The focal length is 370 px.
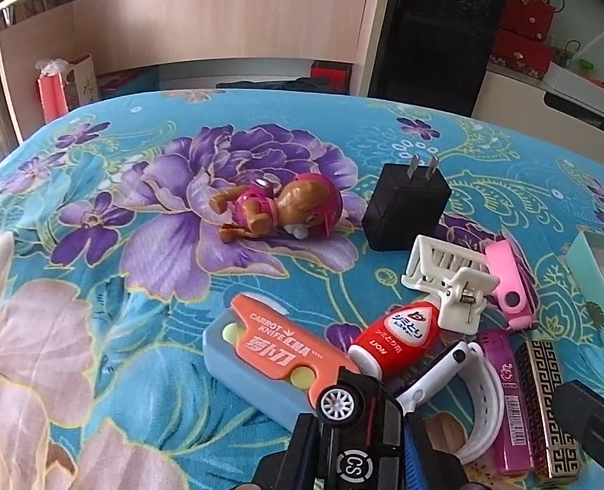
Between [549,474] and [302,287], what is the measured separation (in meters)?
0.160

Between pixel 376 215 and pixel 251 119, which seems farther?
pixel 251 119

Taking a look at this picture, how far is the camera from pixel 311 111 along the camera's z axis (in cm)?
37.4

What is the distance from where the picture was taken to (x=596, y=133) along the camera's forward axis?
1.128 metres

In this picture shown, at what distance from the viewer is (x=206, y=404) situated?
0.487 feet

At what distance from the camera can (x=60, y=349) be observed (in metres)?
0.165

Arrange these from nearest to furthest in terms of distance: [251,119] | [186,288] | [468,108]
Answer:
[186,288]
[251,119]
[468,108]

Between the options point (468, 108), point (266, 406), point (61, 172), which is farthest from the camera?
point (468, 108)

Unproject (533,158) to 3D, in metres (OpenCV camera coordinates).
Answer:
(0.258, -0.115, 0.355)

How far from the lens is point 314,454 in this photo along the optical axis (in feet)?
0.304

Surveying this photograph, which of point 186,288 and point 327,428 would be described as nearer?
point 327,428

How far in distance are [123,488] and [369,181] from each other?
0.847 ft

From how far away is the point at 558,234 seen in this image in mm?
264

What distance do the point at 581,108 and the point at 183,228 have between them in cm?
156.9

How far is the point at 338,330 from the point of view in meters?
0.181

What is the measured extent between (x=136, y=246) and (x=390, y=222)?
6.31 inches

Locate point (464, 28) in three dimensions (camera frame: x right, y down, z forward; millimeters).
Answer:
(491, -764, 992)

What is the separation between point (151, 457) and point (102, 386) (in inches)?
1.82

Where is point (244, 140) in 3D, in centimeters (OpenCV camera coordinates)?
(-5.4, -9.7, 32.5)

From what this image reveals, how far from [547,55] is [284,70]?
1.089m

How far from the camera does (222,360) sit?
0.491ft

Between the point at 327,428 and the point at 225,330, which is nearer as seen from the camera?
the point at 327,428

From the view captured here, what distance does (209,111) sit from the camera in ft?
1.232
